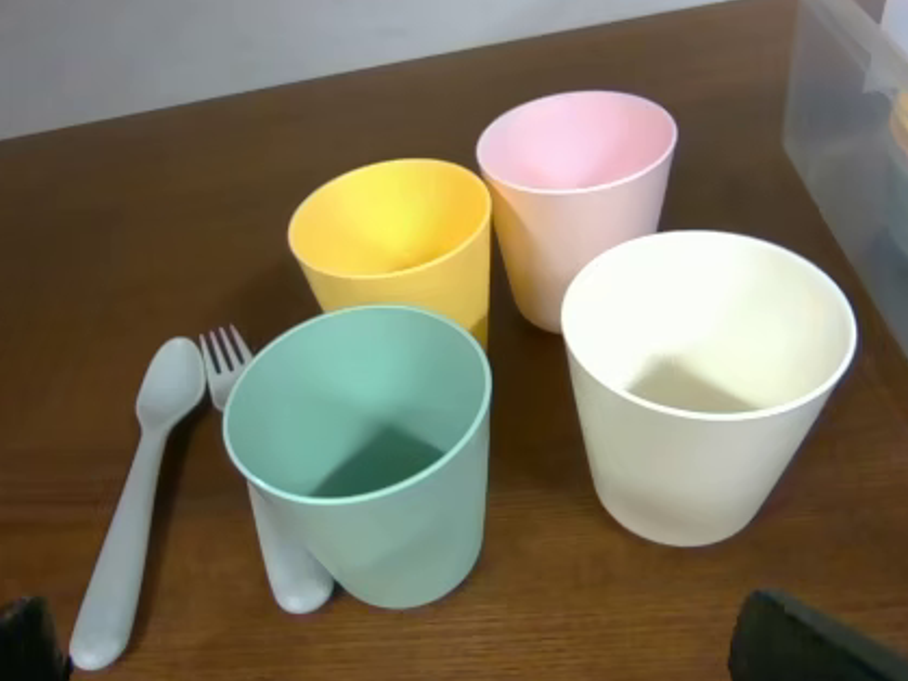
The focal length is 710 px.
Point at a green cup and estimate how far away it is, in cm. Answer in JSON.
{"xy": [356, 410], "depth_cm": 25.1}
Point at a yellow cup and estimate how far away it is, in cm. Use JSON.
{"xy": [391, 224], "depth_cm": 29.8}
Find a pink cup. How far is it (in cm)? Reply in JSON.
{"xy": [573, 150], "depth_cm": 30.9}
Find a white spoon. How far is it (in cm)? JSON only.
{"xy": [174, 382], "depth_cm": 33.2}
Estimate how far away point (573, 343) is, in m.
0.199
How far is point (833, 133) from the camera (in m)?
0.307
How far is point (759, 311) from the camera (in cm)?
21.8
